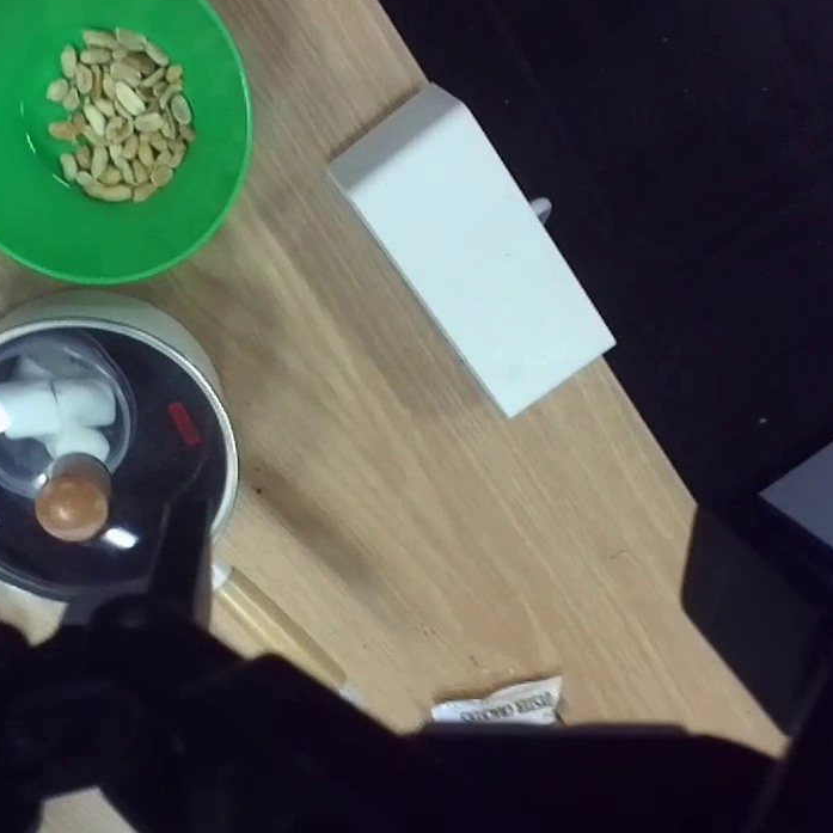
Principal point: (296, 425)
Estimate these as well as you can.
Give three numbers, x, y, z, in centimeters: the position of the wooden knob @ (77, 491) relative to the camera, with axes x right, y forward, z up.

(-10.2, 41.8, -3.1)

